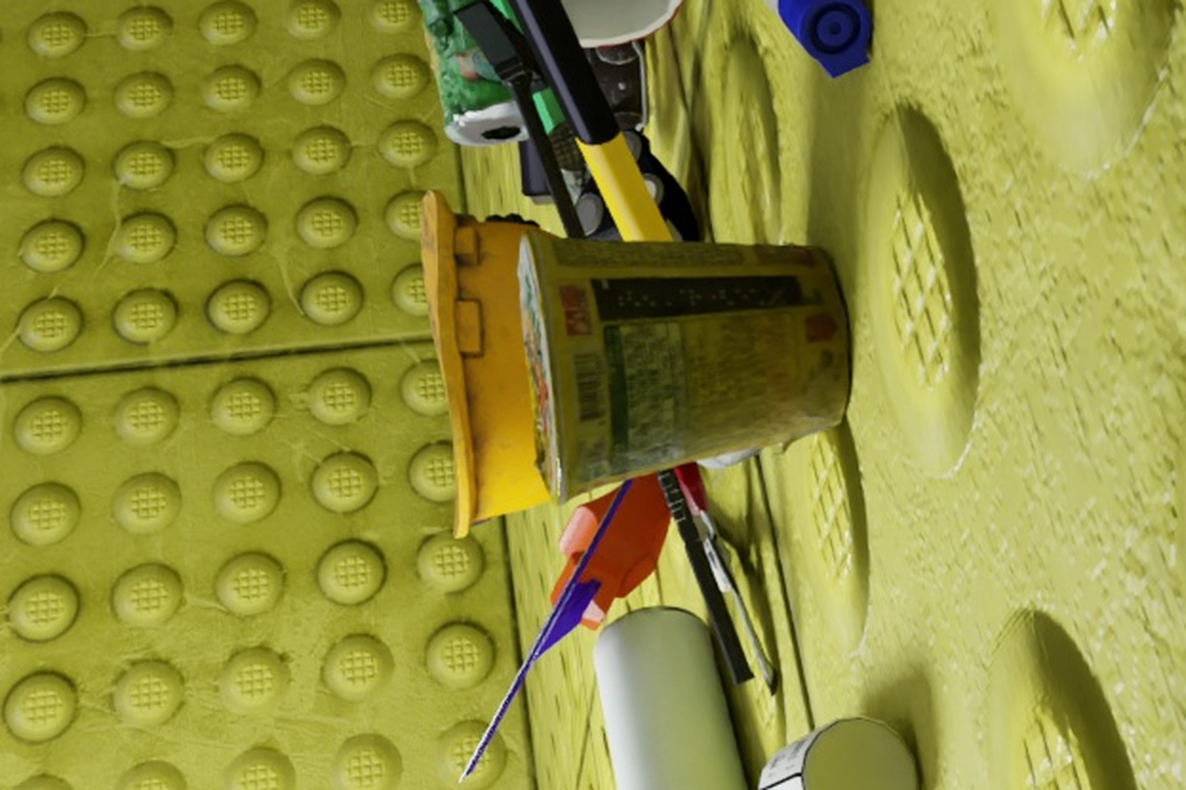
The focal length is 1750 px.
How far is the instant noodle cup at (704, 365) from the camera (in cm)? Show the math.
Opposite edges: (527, 365), (850, 365)
Physical size ≈ 11.7 cm
Size in pixels = 850 - 527 = 323 px
Distance = focal length × physical size / size in pixels = 1750 × 11.7 / 323 = 63.4 cm
